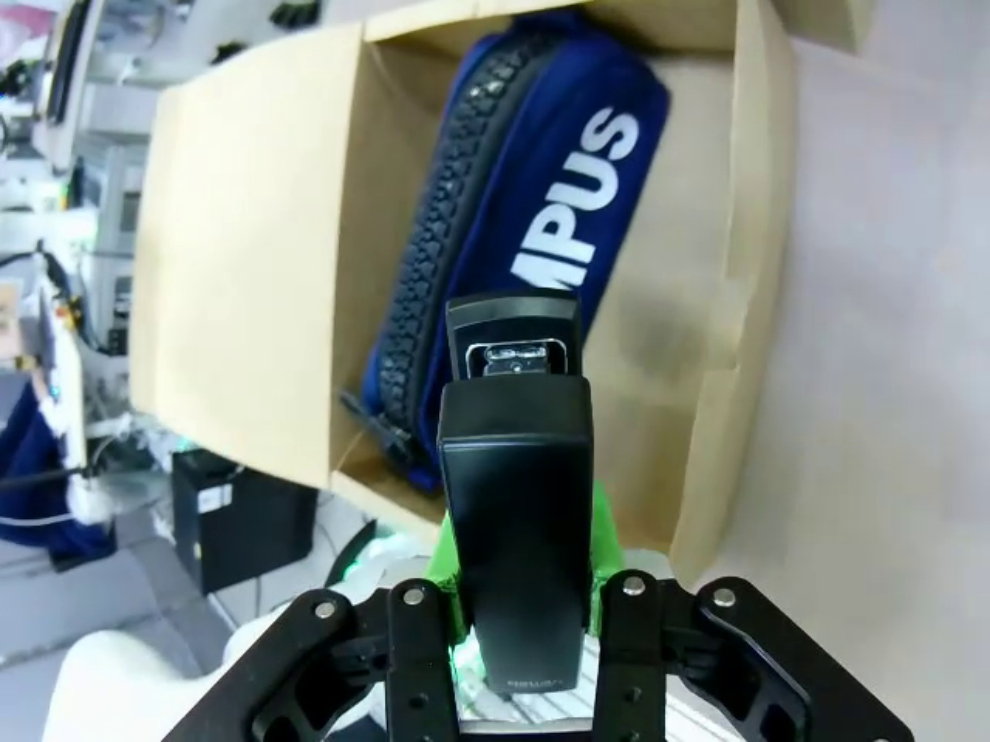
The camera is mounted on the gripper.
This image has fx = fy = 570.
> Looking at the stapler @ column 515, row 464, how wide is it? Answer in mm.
26 mm
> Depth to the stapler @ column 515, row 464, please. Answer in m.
0.097 m
